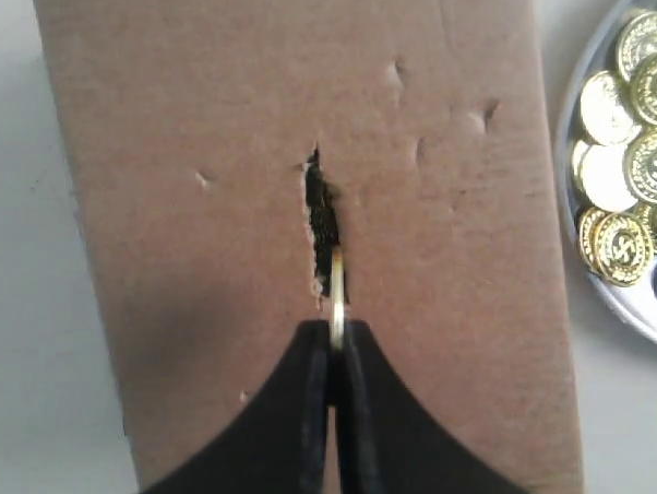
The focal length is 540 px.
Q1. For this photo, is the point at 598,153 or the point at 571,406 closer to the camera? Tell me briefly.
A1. I'd say the point at 571,406.

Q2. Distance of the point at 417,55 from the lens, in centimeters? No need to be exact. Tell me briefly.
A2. Around 14cm.

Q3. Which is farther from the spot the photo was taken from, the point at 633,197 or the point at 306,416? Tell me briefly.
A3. Looks like the point at 633,197.

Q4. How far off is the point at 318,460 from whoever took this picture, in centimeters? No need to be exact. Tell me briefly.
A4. I'd estimate 7cm.

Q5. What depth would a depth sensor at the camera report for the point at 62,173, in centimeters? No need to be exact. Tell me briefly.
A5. 26cm.

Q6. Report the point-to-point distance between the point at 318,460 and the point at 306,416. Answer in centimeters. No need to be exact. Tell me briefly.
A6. About 1cm.

